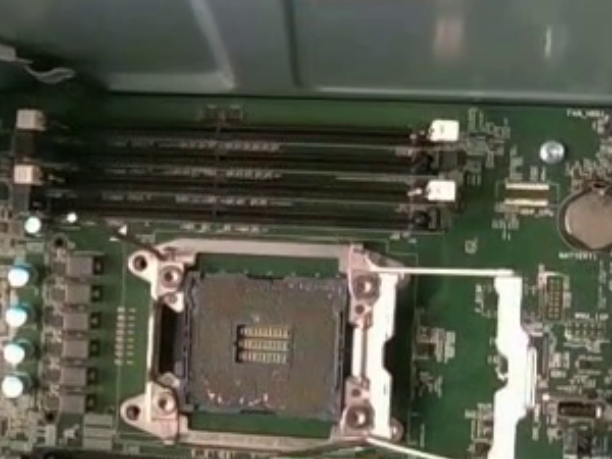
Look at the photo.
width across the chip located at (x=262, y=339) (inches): 2.3
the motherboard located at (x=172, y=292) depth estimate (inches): 11.6
